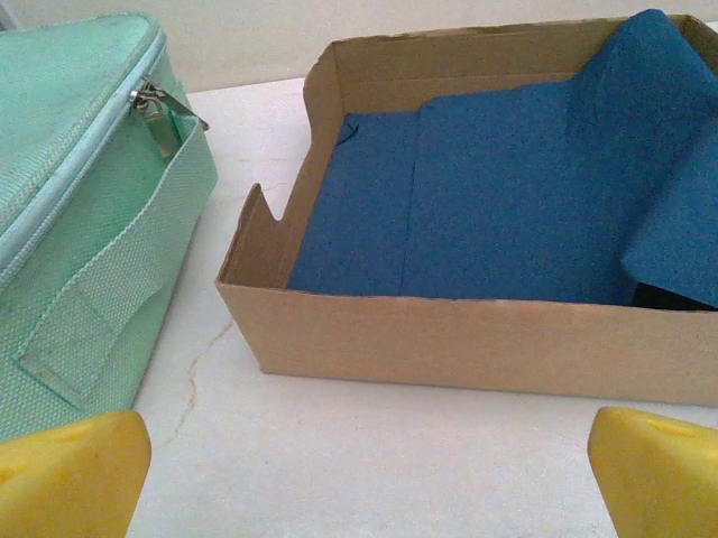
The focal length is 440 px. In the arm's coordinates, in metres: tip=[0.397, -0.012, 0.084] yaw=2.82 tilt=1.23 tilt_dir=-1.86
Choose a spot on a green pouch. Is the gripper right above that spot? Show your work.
Green pouch: pixel (108, 174)
Going straight down, the gripper lands at: (389, 525)
Gap right in the image ≈ -0.101 m
Gap up in the image ≈ 0.107 m
Image right, in the arm's axes = (cos(yaw), sin(yaw)) = (cos(2.82), sin(2.82)) = (-0.949, 0.316)
Image up, in the arm's axes = (-sin(yaw), cos(yaw)) = (-0.316, -0.949)
Move = gap right × image right + gap up × image up = -0.101 × (-0.949, 0.316) + 0.107 × (-0.316, -0.949) = (0.062, -0.133) m
New position = tip + move = (0.397, -0.012) + (0.062, -0.133) = (0.459, -0.145) m
Length of the move = √(0.062² + (-0.133)²) = 0.147 m
Lined up (within 0.02 m)? 0.147 ≥ 0.02, so no
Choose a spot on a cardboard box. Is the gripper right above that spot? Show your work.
Cardboard box: pixel (524, 346)
Going straight down, the gripper lands at: (389, 525)
Gap right in the image ≈ 0.047 m
Gap up in the image ≈ 0.040 m
Image right, in the arm's axes = (cos(yaw), sin(yaw)) = (cos(2.82), sin(2.82)) = (-0.949, 0.316)
Image up, in the arm's axes = (-sin(yaw), cos(yaw)) = (-0.316, -0.949)
Move = gap right × image right + gap up × image up = 0.047 × (-0.949, 0.316) + 0.040 × (-0.316, -0.949) = (-0.057, -0.023) m
New position = tip + move = (0.397, -0.012) + (-0.057, -0.023) = (0.340, -0.035) m
Length of the move = √((-0.057)² + (-0.023)²) = 0.061 m
Lined up (within 0.02 m)? 0.061 ≥ 0.02, so no
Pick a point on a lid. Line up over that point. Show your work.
Lid: pixel (61, 72)
Going straight down, the gripper lands at: (389, 525)
Gap right in the image ≈ -0.147 m
Gap up in the image ≈ 0.179 m
Image right, in the arm's axes = (cos(yaw), sin(yaw)) = (cos(2.82), sin(2.82)) = (-0.949, 0.316)
Image up, in the arm's axes = (-sin(yaw), cos(yaw)) = (-0.316, -0.949)
Move = gap right × image right + gap up × image up = -0.147 × (-0.949, 0.316) + 0.179 × (-0.316, -0.949) = (0.083, -0.216) m
New position = tip + move = (0.397, -0.012) + (0.083, -0.216) = (0.480, -0.228) m
Length of the move = √(0.083² + (-0.216)²) = 0.231 m
Lined up already (within 0.02 m)? 0.231 ≥ 0.02, so no
